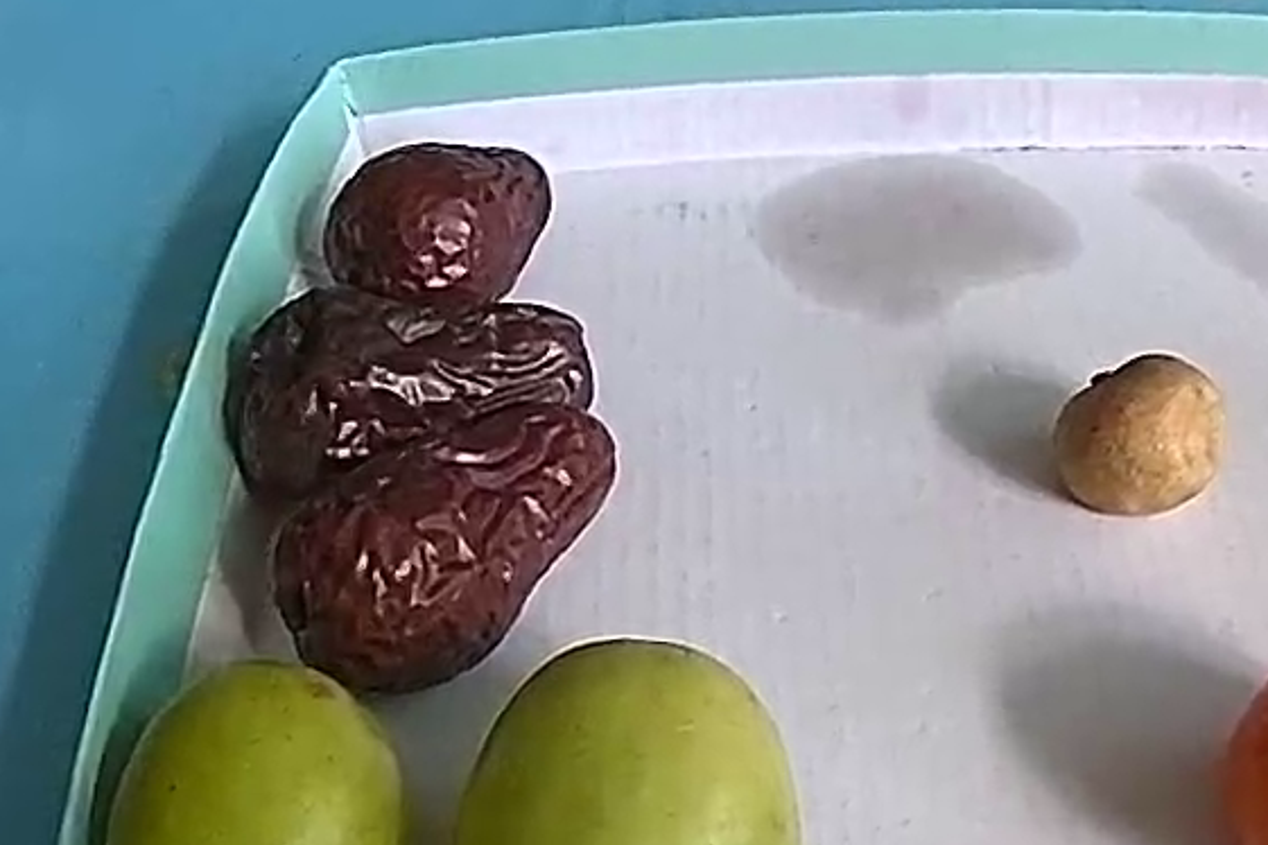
<question>Relative to the date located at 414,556, is steering to the right a move toward or away from it?</question>
<answer>Away from.</answer>
<question>From the middle of the image, which direction, right or left, should a sideways sweep go so that it reaches the border having never met the tray located at 841,260?</question>
<answer>Left.</answer>
<question>To widen the gap between the small brown round fruit located at 1144,434 and the date by moving only the small brown round fruit located at 1144,434, should it be shoved left or right in the image?</question>
<answer>Right.</answer>
<question>Does the tray located at 841,260 appear somewhere other than left of the photo's centre?</question>
<answer>Yes.</answer>
